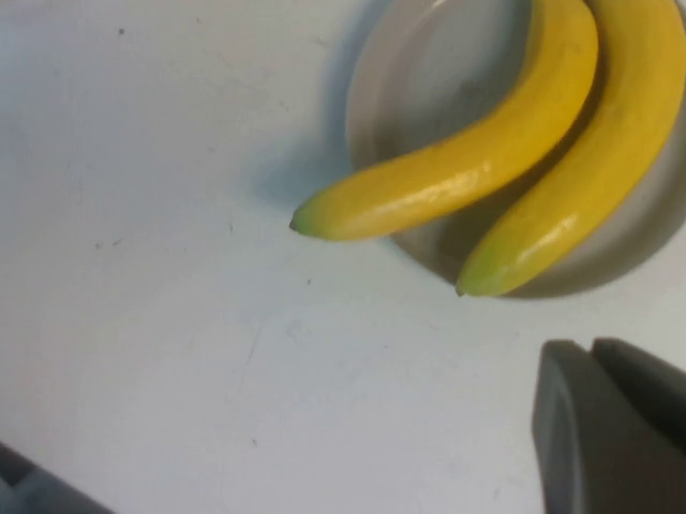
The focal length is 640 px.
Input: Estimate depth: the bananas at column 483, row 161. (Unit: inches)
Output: approximately 11.5 in
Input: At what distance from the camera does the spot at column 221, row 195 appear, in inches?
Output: approximately 14.6 in
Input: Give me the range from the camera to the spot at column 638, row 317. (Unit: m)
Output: approximately 0.346 m
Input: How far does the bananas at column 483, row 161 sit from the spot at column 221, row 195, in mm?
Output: approximately 154 mm
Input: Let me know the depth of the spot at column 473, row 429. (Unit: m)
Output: approximately 0.353 m
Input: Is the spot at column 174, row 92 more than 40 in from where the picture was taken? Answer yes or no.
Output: no
